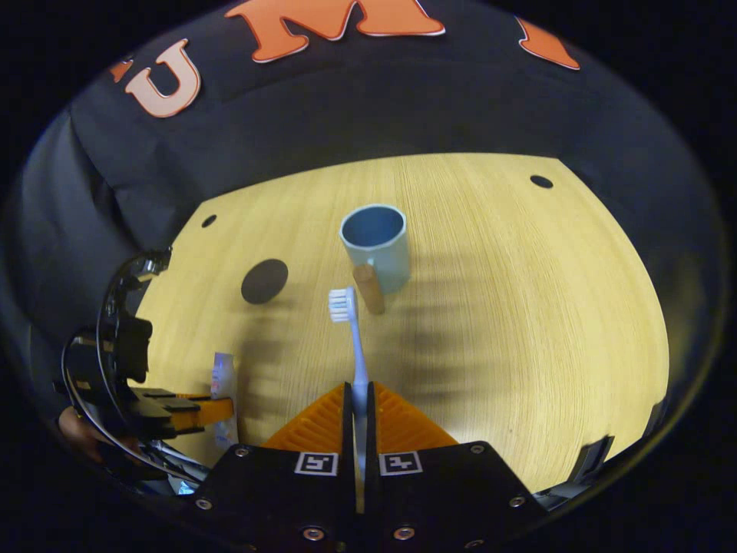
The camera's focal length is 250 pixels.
> Need depth of pixel (442, 420) from the camera. [cm]
18.6 centimetres
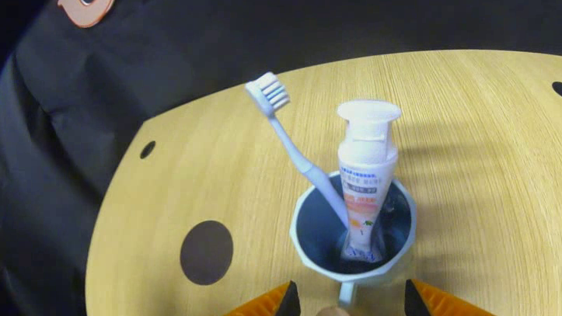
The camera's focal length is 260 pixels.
> Need depth of pixel (448, 259) from the camera. [cm]
16.5 centimetres
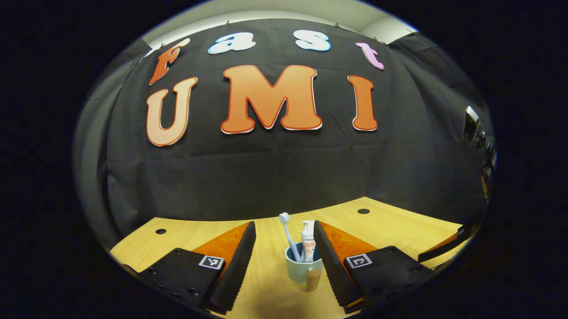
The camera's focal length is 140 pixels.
> Need depth of pixel (238, 230) from the camera. [cm]
11.9 centimetres
